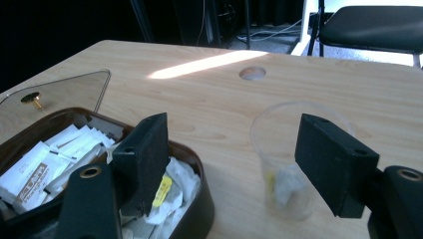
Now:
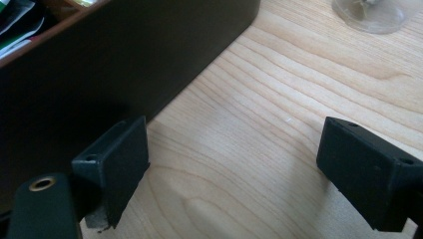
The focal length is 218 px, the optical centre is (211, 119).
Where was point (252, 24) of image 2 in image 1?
[211, 227]
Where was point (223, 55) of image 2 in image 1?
out of view
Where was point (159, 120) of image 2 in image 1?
out of view
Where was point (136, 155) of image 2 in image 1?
on the gripper
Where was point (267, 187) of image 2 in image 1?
out of view
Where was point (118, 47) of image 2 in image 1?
out of view
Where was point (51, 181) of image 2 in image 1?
on the gripper
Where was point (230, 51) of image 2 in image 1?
out of view
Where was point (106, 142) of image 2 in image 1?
on the gripper
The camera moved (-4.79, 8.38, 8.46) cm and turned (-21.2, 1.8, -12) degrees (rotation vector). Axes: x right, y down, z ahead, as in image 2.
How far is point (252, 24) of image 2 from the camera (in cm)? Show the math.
Match in image 1: (211, 227)
Lens distortion: small
Without the rotation = (211, 227) rotated by (21.2, -1.8, 12) degrees = (192, 137)
Shift in y = 137 - 24 = 113 px
Pixels from centre = 137 - 119 = 18 px
Depth = (focal length * move down - pixels from centre * move ahead) / shift = (218 * 8.38 - 18 * 8.46) / 113 = (1826.84 - 152.28) / 113 = 1674.56 / 113 = 14.8 cm
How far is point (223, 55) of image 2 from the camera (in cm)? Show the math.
Match in image 1: out of view, so can't triangulate
Estimated depth: about 13.2 cm
